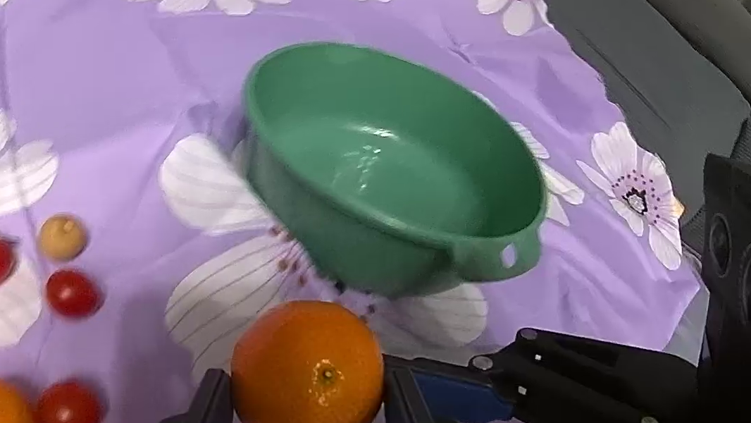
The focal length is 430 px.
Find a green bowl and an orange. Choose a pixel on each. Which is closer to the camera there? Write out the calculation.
Green bowl: at (384, 165), depth ≈ 34.1 cm
Orange: at (306, 376), depth ≈ 10.4 cm
Depths: 10.4 < 34.1
Answer: orange
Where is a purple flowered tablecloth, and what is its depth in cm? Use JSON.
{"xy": [102, 45], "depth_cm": 34.8}
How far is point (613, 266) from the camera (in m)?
0.38
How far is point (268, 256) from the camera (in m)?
0.23
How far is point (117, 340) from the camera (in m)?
0.21
